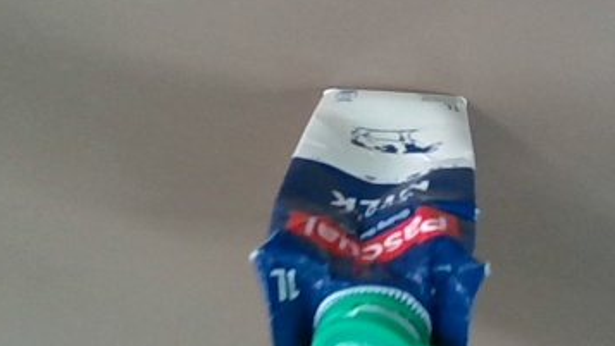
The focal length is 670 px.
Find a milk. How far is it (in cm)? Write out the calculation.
Location: (379, 281)
Edge pixels: (266, 296), (475, 302)
Apparent span = √((475 - 266)² + (302 - 296)²) = 209 px
Physical span ≈ 5.4 cm
Depth = focal length × physical span / apparent span = 670 × 5.4 / 209 = 17.3 cm
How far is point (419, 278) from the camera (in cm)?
17.6
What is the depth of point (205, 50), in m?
0.344
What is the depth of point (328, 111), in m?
0.306
